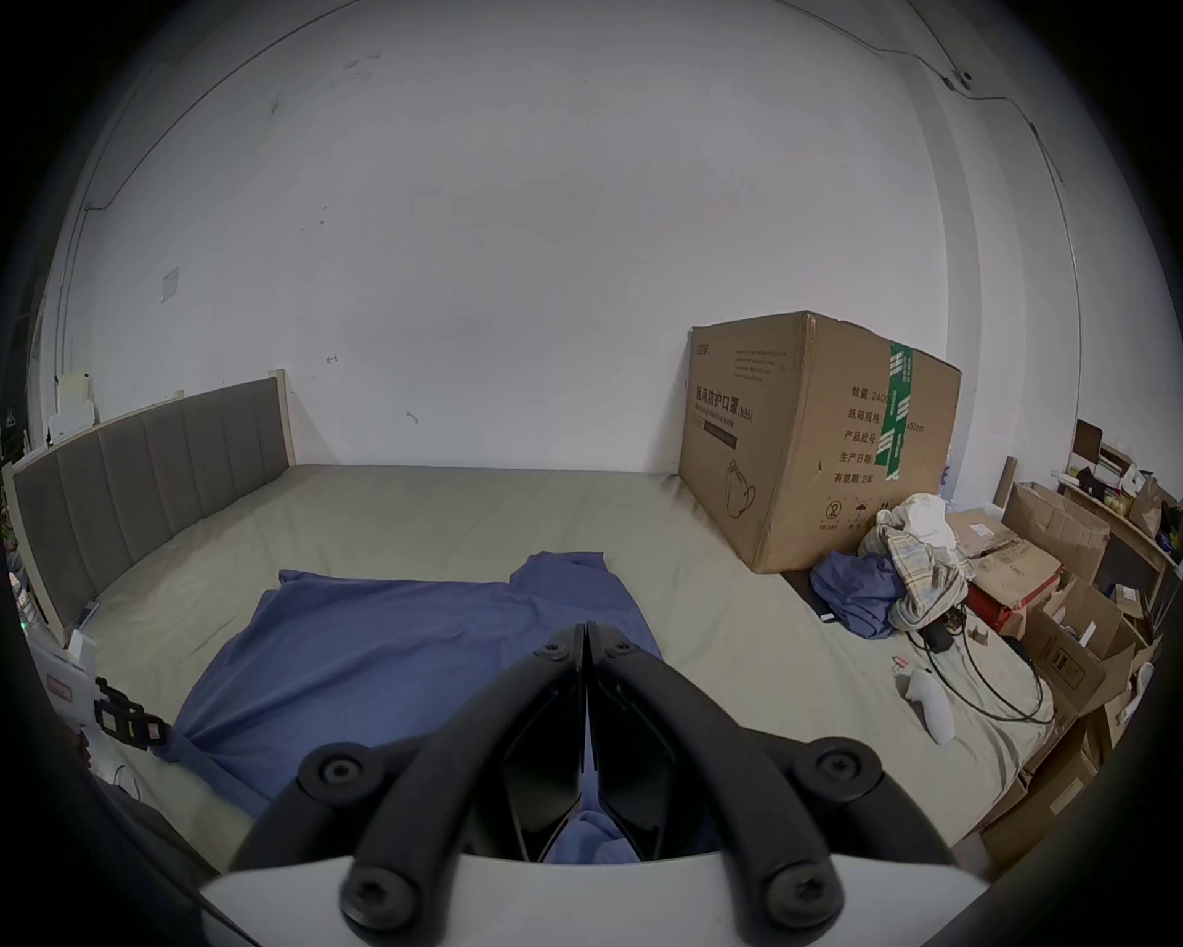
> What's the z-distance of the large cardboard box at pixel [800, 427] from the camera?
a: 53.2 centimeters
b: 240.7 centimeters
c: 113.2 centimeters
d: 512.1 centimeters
a
